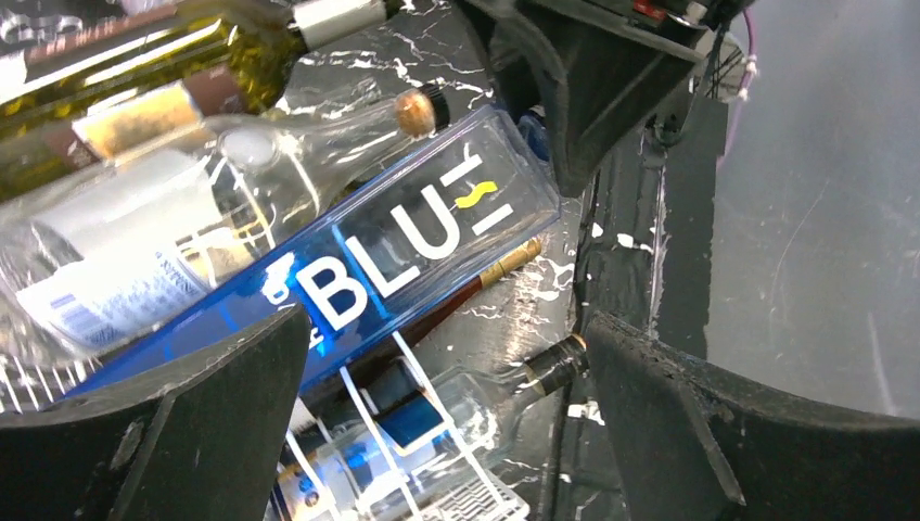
- How far away from the fingertips is the wine bottle located at column 136, row 233?
- Around 6.5 inches, I'd say.
